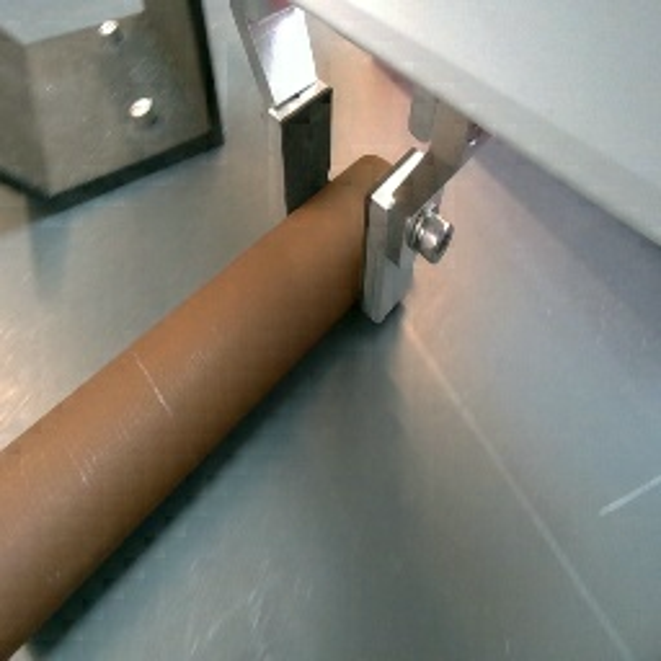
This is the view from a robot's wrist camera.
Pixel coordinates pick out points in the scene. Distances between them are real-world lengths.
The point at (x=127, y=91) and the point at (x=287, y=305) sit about 14.7 cm from each other.
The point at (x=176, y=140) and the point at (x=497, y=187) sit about 14.7 cm from each other.
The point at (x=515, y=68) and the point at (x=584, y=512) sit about 9.6 cm from each other.
